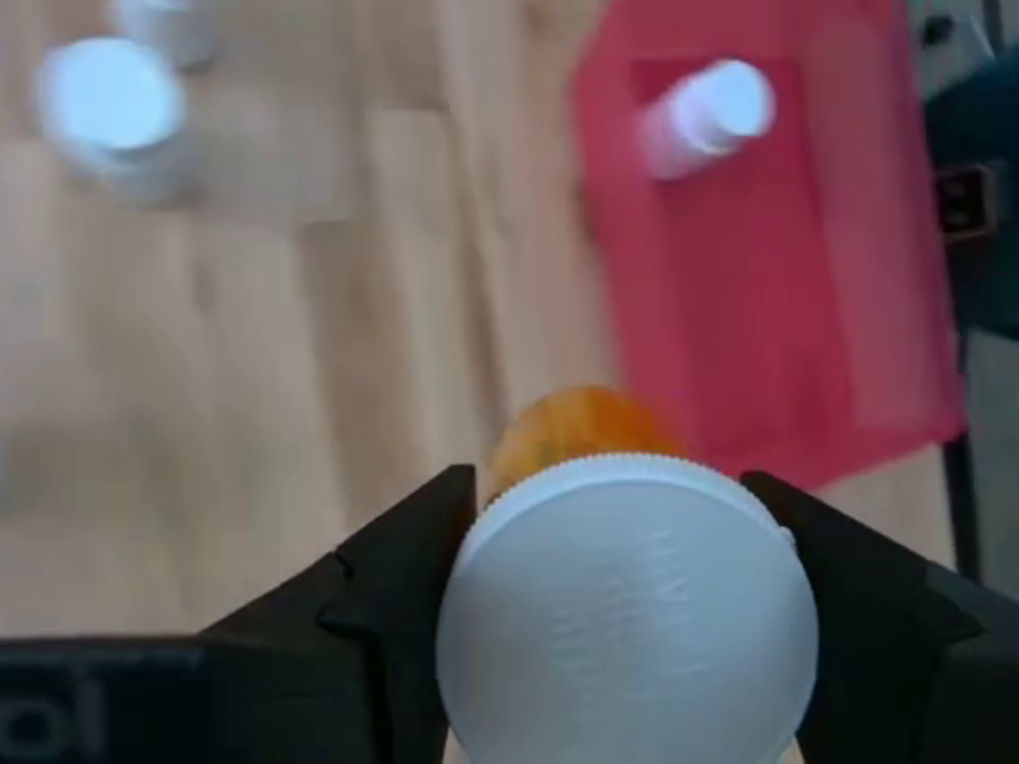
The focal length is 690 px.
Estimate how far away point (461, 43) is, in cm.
34.1
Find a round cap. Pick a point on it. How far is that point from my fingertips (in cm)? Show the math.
Where the fingertips would meet: at (620, 508), depth ≈ 11.0 cm
Round cap: at (629, 612), depth ≈ 7.7 cm
Ahead = object depth − fingertip depth = 7.7 − 11.0 = -3.3 cm
Right of the fingertips ≈ -0.2 cm
Down from the fingertips ≈ 0.6 cm
Distance = √(ahead² + right² + down²) = √((-3.3)² + (-0.2)² + 0.6²) = 3.4 cm
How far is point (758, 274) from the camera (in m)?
0.414
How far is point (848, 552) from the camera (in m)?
0.078
